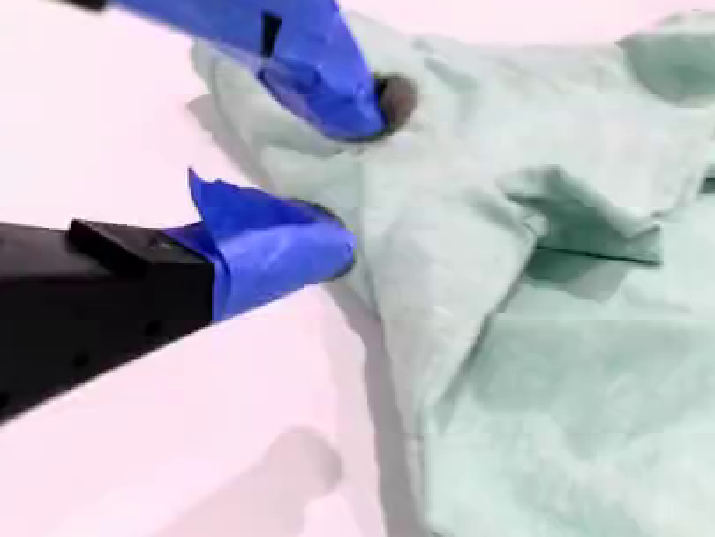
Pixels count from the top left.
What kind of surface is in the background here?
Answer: It is a plain, smooth surface that looks white with a slight pink tint.
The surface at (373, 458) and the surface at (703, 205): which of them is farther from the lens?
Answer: surface at (703, 205)
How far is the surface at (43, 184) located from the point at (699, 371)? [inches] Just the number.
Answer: 7.6
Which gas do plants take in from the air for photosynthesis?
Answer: Carbon dioxide
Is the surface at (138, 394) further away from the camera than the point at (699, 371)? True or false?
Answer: true
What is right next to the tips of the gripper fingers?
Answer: Crumpled pale green cloth
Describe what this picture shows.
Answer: Two black gripper fingers with blue-wrapped tips are at a crumpled piece of pale green fabric on a plain light surface.
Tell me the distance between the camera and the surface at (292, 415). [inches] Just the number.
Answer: 5.9
